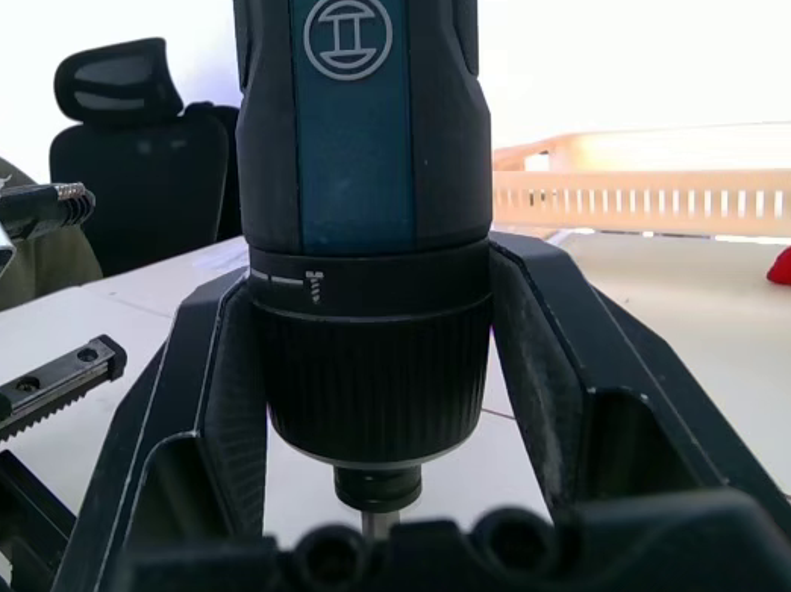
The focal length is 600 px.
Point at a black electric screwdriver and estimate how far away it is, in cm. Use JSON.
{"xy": [362, 137], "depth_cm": 7.6}
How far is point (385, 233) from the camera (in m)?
0.077
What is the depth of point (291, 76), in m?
0.077
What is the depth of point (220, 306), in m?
0.082
